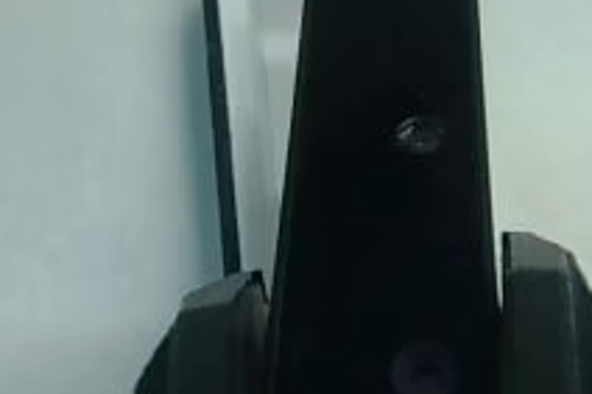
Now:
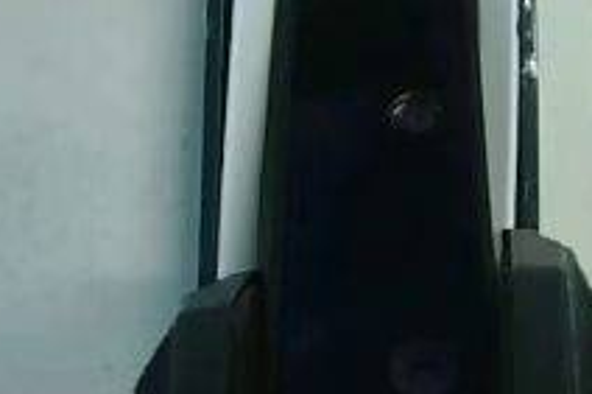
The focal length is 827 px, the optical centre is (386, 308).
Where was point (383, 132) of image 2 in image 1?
moved
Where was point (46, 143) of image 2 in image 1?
[68, 172]
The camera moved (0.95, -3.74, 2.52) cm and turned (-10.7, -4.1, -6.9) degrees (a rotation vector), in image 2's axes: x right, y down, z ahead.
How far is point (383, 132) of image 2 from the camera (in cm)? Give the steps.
Match in image 1: it moved, so can't triangulate
Estimated depth ≈ 11.1 cm
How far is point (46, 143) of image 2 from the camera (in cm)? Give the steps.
Match in image 1: (68, 172)
Lens distortion: small
With the camera's turn undone = (68, 172) rotated by (10.7, 4.1, 6.9) degrees = (148, -24)
Disparity in y = -24 − 143 = -167 px
Pixels from centre = -24 − 308 = -332 px
Depth = (focal length × move down − pixels from centre × move ahead) ÷ disparity = (827 × (-3.74) − (-332) × 2.52) ÷ (-167) = (-3092.98 − (-836.64)) ÷ (-167) = -2256.34 ÷ (-167) = 13.5 cm
